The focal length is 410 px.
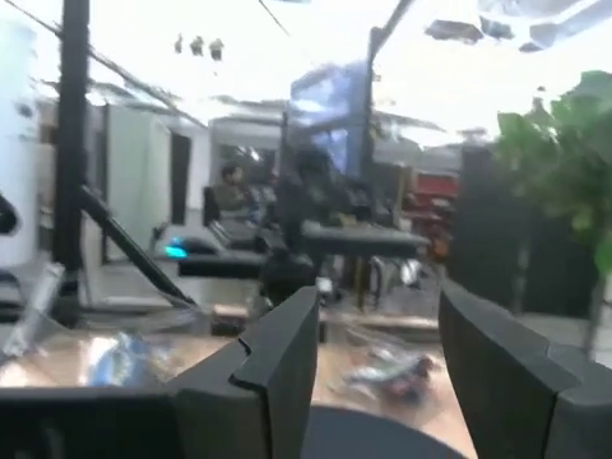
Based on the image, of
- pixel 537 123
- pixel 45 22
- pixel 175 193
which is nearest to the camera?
pixel 537 123

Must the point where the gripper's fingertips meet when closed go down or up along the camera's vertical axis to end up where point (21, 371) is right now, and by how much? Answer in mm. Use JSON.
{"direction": "down", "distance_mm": 165}

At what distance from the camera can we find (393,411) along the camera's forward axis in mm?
523

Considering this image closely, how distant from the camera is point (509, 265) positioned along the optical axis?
382.8 centimetres

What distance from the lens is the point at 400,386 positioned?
0.544 metres

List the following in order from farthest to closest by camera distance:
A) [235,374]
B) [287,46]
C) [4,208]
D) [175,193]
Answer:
[175,193] → [287,46] → [4,208] → [235,374]

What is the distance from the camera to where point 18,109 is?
11.801 feet

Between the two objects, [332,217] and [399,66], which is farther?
[399,66]

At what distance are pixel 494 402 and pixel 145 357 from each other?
54.1 centimetres

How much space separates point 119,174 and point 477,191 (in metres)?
3.793

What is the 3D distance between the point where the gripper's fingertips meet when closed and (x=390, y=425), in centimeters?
45.0

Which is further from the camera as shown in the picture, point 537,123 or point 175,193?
point 175,193

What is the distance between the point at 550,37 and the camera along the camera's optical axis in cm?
370.8

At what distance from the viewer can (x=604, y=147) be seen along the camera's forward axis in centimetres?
32.5

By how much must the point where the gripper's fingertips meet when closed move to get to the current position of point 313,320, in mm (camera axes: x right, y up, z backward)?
(-18, 0, 18)

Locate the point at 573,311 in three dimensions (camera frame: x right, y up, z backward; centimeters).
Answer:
(255.7, -78.8, -372.7)

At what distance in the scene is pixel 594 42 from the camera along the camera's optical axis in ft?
11.379

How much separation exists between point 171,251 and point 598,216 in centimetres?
99.1

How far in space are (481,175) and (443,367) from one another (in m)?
3.800

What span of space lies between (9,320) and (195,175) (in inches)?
163.54

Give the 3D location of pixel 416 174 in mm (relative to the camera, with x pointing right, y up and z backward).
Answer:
(1203, 602, -4419)

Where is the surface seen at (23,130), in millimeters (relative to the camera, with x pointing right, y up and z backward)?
(-2349, 826, -3660)

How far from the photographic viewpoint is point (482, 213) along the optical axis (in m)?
4.040

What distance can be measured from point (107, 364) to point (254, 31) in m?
4.319

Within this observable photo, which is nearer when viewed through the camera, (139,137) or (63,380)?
(63,380)

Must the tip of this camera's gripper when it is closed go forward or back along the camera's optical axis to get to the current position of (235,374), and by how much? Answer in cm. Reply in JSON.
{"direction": "back", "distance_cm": 4.5}

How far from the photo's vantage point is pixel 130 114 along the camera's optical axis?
457.3 cm
